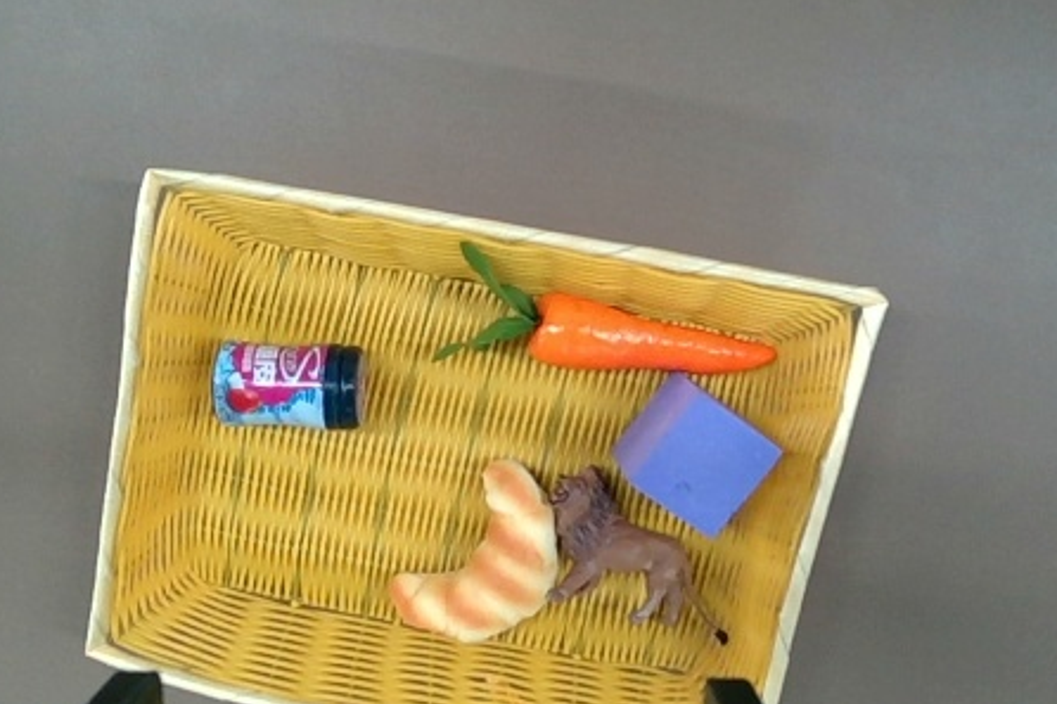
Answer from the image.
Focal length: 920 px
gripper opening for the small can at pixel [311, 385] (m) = 0.042
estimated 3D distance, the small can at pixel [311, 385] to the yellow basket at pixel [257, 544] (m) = 0.127
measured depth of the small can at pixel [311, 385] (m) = 0.496
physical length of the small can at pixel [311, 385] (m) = 0.081
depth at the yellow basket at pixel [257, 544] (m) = 0.561
